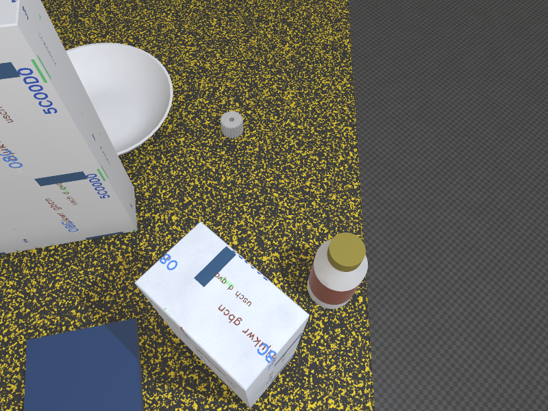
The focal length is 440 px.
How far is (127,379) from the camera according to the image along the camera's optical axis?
394mm

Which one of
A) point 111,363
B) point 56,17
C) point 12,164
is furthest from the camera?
point 56,17

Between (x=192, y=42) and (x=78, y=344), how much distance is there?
40.9 centimetres

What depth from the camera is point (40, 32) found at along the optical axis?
10.71 inches

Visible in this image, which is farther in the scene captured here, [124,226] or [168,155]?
[168,155]

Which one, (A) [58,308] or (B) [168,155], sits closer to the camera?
(A) [58,308]

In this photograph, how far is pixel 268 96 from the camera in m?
0.564

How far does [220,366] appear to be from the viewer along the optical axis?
10.29 inches

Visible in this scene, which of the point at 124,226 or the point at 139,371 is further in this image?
the point at 124,226

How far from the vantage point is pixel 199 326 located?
0.886ft

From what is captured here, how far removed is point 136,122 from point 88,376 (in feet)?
0.947

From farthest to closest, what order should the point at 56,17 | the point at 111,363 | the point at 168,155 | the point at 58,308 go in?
the point at 56,17, the point at 168,155, the point at 58,308, the point at 111,363

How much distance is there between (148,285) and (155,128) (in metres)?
0.252

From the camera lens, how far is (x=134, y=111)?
0.542 metres

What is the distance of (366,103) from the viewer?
1.558 metres

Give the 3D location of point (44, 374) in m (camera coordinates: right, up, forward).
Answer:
(-0.204, -0.150, 0.394)

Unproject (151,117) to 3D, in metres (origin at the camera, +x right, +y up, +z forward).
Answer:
(-0.147, 0.106, 0.531)

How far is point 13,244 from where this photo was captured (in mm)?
443

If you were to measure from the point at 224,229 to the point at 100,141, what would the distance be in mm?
159

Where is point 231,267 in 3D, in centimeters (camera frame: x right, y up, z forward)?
(-2.8, -4.0, 28.8)

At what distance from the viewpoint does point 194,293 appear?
11.00 inches

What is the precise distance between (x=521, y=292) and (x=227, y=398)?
44.56 inches

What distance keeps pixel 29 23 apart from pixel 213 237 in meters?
0.167
